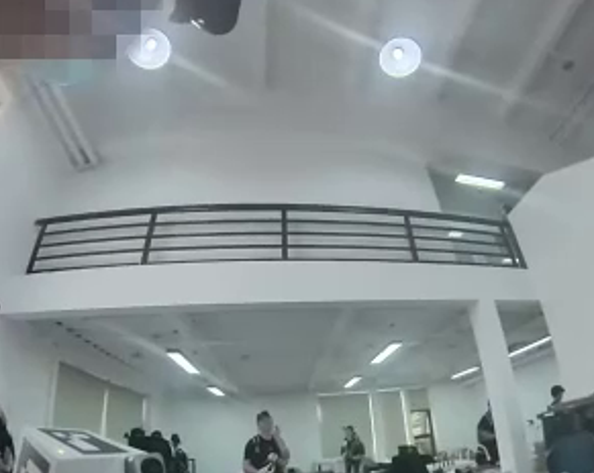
the spot at pixel (325, 412) depth: 4.58 m
nearer of the spot at pixel (176, 182) and the spot at pixel (164, 302): The spot at pixel (164, 302)
the spot at pixel (439, 380) distance from viewpoint: 4.76 m
nearer item, the spot at pixel (303, 129) vs the spot at pixel (205, 276): The spot at pixel (205, 276)
depth to the spot at pixel (423, 245): 3.51 m
line length the spot at pixel (325, 412) to the spot at pixel (205, 276): 3.26 m
